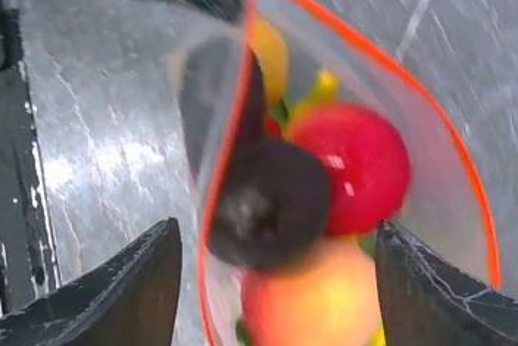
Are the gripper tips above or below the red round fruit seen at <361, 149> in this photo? below
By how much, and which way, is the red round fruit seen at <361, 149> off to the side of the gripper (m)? 0.041 right
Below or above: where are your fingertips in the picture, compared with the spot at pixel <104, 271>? above
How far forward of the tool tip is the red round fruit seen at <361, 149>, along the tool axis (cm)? 10.6
